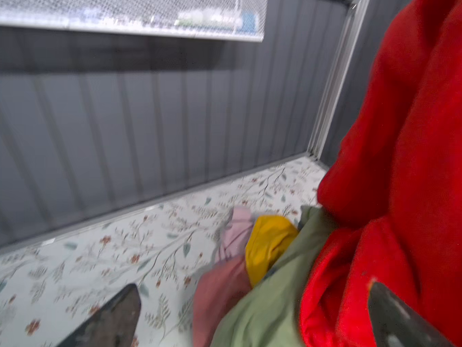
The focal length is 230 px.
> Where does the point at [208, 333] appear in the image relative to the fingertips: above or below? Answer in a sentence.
In the image, the point at [208, 333] is below the fingertips.
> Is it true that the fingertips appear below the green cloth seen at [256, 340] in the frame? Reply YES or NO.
NO.
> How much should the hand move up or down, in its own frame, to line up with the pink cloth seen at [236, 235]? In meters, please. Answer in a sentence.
The gripper's vertical error to the pink cloth seen at [236, 235], expressed in its own frame, is 0.220m down.
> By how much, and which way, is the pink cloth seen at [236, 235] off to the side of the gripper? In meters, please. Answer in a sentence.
The lateral shift required before the jaws line up with the pink cloth seen at [236, 235] is 0.028m to the left.
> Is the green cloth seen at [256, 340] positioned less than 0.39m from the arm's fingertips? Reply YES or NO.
YES
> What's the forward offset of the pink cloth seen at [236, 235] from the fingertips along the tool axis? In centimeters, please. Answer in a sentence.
The axial distance from the jaws to the pink cloth seen at [236, 235] is 27.4cm.
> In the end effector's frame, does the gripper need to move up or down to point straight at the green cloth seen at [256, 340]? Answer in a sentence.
To aim directly at the green cloth seen at [256, 340], the end effector must shift, in its own frame, down.
